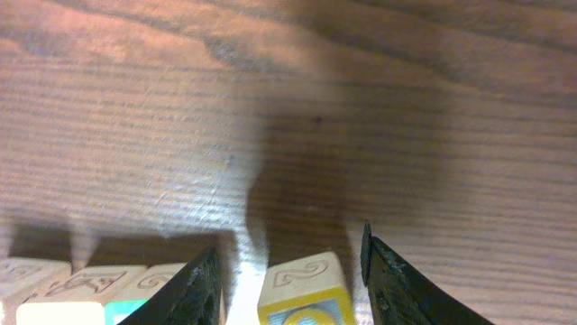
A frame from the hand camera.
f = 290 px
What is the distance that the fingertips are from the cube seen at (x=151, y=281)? Around 5.5 cm, I'd say.
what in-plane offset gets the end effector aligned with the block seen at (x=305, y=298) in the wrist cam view Shift it 0.6 cm right and 0.7 cm down.
